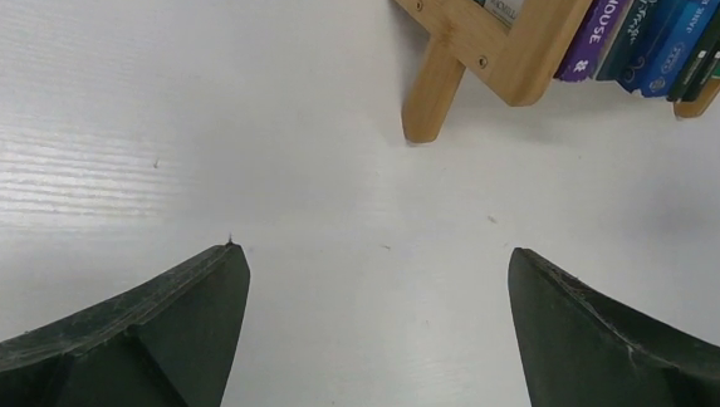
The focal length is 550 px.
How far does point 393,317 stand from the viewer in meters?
0.360

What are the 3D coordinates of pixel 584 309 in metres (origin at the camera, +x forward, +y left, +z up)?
(0.093, -0.039, -0.019)

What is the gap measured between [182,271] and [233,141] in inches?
7.94

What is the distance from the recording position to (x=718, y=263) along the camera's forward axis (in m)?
0.567

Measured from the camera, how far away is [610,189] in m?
0.479

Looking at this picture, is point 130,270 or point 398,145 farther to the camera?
point 398,145

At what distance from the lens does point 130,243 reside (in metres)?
0.284

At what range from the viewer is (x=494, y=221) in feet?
1.338

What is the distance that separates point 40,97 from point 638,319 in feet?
0.908

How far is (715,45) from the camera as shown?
0.290 m

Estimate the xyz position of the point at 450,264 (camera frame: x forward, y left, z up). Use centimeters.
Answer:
(38.5, -6.5, -4.3)

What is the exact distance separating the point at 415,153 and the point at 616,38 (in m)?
0.146

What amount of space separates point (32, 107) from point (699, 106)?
0.549 meters

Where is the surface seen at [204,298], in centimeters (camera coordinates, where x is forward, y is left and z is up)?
(12.0, 3.3, -2.0)

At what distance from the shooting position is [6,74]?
0.262 metres

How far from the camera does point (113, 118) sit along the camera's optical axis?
28.3cm

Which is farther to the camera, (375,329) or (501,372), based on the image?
(501,372)

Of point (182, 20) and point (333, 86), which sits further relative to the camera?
point (333, 86)

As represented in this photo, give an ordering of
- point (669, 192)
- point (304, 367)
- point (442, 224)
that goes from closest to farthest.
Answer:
point (304, 367) → point (442, 224) → point (669, 192)

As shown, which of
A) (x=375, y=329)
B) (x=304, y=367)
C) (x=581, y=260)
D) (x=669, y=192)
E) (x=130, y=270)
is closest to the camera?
(x=130, y=270)

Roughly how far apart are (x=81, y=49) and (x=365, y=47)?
16.6cm

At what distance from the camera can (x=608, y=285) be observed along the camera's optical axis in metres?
0.473

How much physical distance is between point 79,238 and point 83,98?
6.9cm
